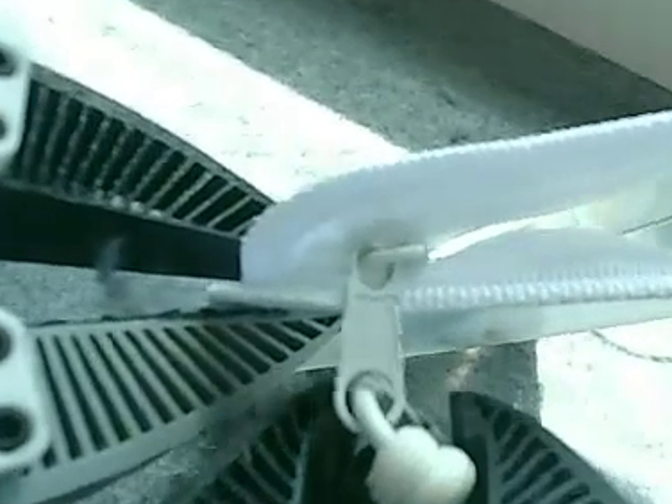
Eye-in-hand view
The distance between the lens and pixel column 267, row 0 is 44.8 cm.
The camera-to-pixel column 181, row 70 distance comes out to 39.8 cm.
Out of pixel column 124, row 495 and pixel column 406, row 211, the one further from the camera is pixel column 124, row 495.
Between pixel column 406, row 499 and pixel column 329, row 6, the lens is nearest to pixel column 406, row 499.
